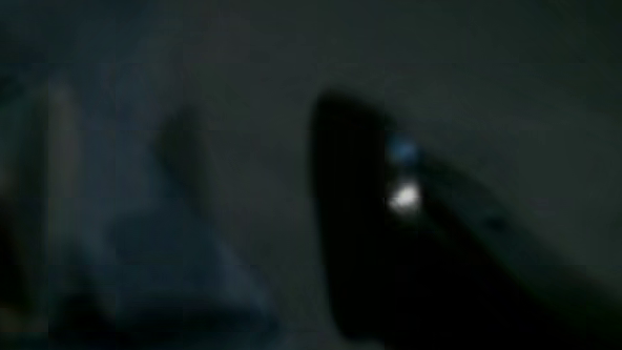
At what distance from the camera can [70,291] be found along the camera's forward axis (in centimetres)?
16.2

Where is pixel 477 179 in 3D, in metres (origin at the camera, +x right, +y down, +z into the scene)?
(0.059, 0.002, 0.232)

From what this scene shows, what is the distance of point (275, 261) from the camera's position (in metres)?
0.196

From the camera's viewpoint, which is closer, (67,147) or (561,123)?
(67,147)

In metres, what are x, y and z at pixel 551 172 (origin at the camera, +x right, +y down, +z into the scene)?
(0.091, -0.001, 0.251)

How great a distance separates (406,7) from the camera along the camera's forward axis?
0.659 feet

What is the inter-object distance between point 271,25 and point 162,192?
0.200 feet

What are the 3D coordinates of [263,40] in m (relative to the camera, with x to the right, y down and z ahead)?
(-0.015, -0.041, 0.177)

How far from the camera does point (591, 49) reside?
24.8 cm

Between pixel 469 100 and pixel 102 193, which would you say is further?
pixel 469 100

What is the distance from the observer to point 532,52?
0.233m

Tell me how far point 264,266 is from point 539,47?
0.131 metres

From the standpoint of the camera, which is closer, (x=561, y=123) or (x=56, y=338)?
(x=56, y=338)

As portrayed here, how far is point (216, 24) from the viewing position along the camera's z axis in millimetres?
168

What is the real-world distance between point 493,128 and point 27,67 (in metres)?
0.165

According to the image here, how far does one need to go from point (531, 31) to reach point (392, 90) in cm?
6.2

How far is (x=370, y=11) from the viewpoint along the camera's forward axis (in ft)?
0.636

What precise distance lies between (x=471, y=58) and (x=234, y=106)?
0.091 metres

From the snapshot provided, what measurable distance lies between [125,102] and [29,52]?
0.030 metres

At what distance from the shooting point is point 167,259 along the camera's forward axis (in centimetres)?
17.5

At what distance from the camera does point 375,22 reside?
19.6 centimetres
